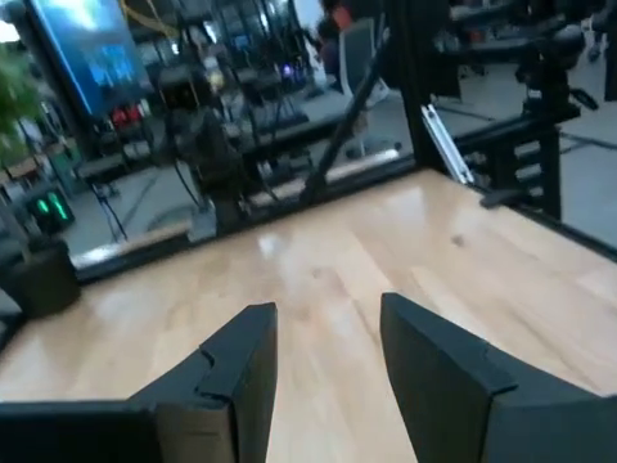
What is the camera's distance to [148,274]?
2.269 ft

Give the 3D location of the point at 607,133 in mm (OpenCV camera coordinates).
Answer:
(1866, -615, 2690)

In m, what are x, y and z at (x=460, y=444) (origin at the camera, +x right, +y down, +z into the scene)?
(0.024, 0.034, 0.067)

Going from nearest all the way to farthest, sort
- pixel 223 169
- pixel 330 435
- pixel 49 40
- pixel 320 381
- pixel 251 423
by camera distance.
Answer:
1. pixel 251 423
2. pixel 330 435
3. pixel 320 381
4. pixel 223 169
5. pixel 49 40

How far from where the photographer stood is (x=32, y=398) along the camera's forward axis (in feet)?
1.490

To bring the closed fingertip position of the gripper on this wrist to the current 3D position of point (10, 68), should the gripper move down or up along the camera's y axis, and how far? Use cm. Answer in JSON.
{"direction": "up", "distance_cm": 23.1}

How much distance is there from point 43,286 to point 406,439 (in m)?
0.579

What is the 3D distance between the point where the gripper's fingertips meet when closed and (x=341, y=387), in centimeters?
26.8

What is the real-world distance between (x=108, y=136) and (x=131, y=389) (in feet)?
2.754

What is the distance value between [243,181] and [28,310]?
0.399 meters

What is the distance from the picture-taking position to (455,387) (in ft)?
0.224

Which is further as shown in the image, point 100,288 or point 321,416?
point 100,288

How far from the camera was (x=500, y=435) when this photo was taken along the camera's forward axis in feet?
0.186

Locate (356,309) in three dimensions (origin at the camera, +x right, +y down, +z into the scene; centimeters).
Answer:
(5.0, 8.3, 44.5)

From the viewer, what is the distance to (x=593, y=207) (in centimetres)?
196.8

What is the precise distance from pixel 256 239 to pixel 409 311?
2.008 ft

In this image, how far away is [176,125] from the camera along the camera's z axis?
537 millimetres

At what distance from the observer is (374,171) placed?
0.769 metres

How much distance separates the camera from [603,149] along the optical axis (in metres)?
2.507

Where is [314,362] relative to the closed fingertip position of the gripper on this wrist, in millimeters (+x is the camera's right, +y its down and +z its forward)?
(1, 102, 279)

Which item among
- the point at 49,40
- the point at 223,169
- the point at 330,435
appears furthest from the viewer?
the point at 49,40

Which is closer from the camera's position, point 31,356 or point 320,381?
point 320,381

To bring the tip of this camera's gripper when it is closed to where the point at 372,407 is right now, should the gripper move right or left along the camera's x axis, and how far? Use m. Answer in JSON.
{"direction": "right", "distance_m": 0.045}

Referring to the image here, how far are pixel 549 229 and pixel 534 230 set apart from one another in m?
0.015

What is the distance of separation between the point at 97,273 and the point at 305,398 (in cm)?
52.8

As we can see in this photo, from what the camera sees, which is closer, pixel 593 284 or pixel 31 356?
pixel 593 284

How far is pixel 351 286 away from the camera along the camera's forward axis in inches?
19.27
